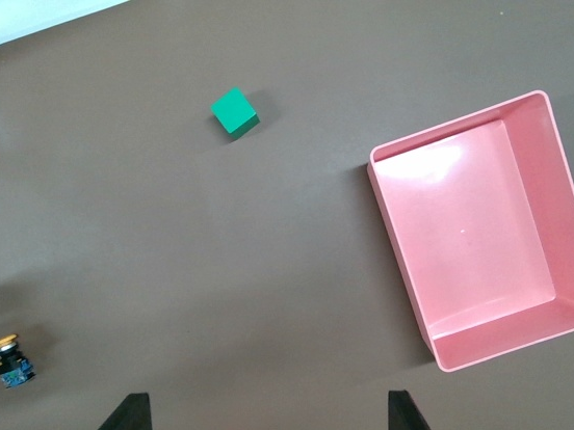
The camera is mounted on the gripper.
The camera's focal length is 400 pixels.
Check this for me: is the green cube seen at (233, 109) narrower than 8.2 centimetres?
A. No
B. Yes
B
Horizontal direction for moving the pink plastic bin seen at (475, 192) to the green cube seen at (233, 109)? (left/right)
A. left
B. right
A
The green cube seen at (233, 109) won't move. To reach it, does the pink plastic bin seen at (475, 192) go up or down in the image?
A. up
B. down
A
